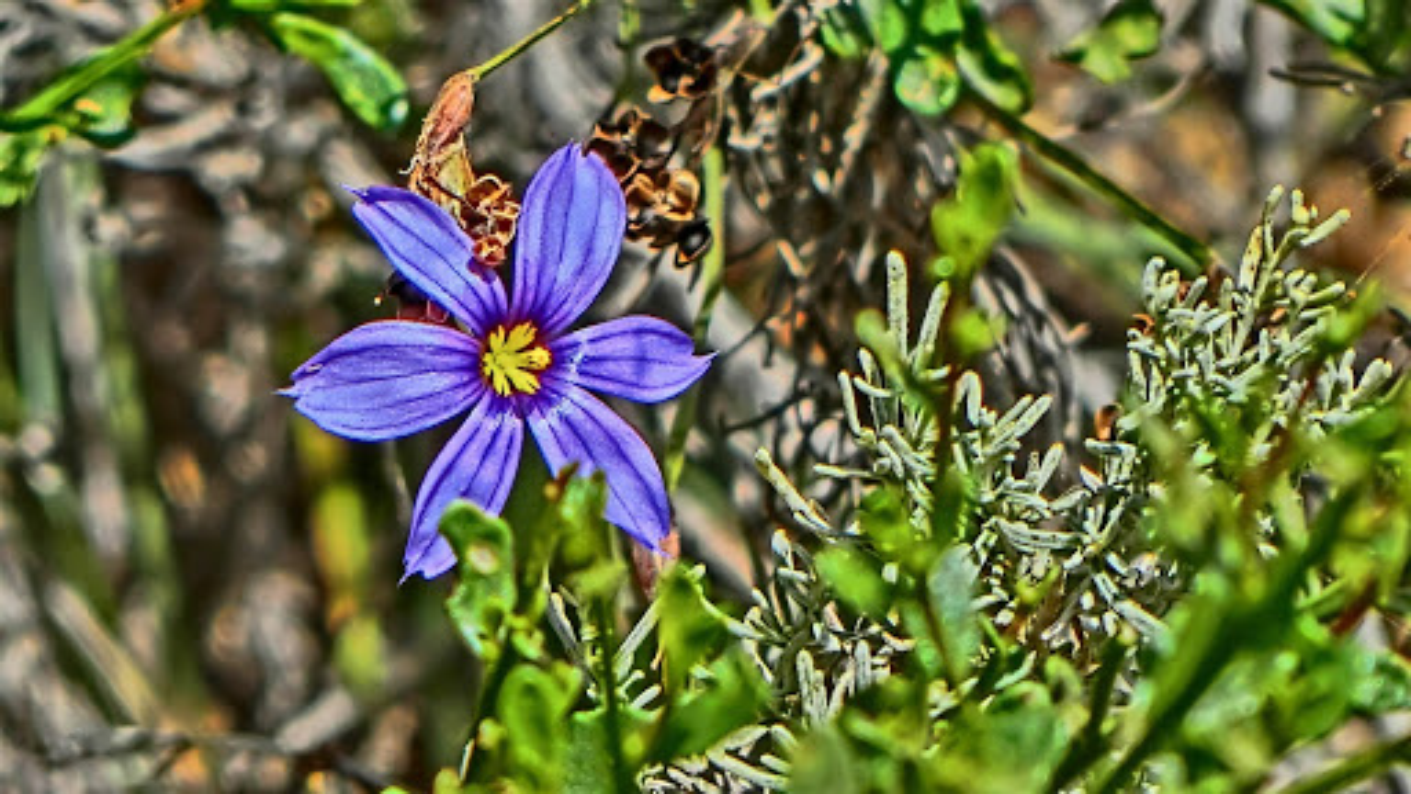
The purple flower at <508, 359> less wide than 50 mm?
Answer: yes
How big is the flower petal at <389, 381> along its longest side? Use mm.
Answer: 13 mm
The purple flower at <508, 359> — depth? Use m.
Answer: 0.19 m
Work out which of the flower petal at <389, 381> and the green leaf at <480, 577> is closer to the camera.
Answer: the green leaf
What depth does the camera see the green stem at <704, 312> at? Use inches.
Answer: 8 in
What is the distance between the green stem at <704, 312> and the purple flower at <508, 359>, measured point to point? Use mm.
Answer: 24 mm
